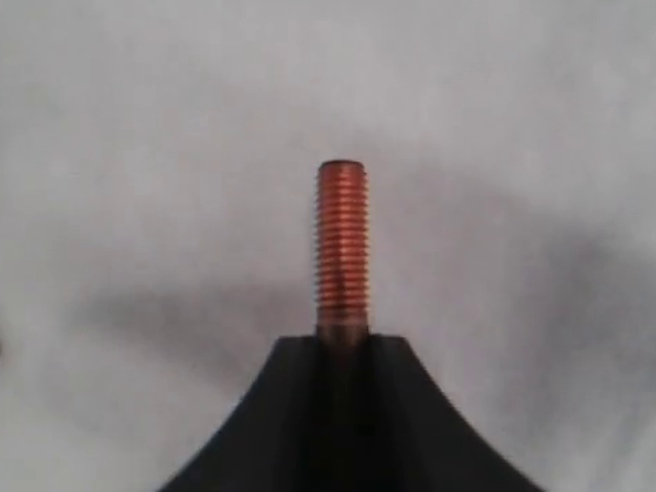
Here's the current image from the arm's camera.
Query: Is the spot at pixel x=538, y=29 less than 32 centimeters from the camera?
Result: yes
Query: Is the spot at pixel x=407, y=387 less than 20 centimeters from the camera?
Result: yes
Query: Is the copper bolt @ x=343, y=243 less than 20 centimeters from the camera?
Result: yes
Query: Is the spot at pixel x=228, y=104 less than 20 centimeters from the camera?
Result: yes
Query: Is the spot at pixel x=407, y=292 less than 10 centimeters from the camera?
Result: no
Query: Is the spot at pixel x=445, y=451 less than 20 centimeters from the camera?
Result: yes
